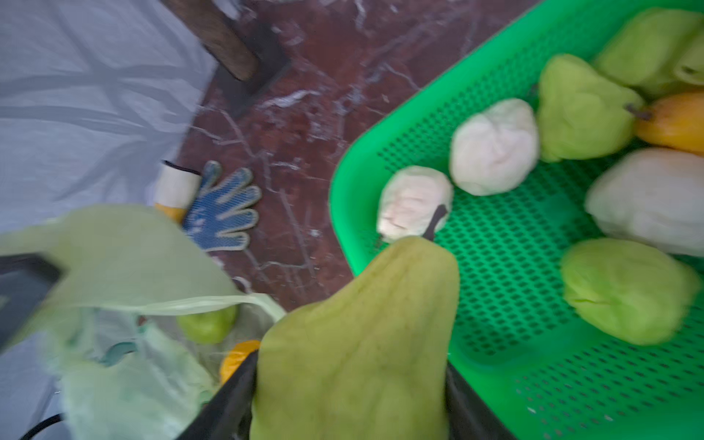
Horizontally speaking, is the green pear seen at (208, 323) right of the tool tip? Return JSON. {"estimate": false}
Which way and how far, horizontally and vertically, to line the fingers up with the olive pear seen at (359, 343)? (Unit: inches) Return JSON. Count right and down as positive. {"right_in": 0.2, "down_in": -0.8}
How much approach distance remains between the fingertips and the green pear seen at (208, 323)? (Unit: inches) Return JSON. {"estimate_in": 6.7}
